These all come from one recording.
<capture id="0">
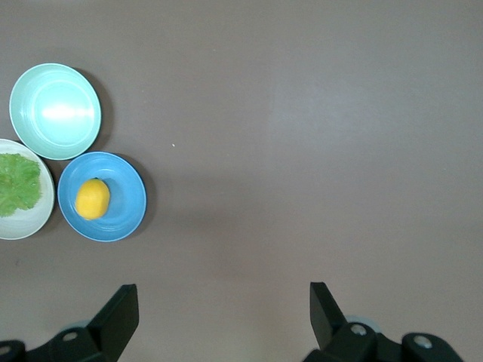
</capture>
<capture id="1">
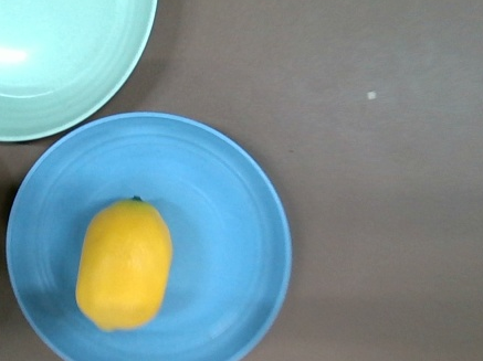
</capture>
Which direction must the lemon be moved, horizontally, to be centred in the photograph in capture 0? right
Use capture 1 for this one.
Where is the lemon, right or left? left
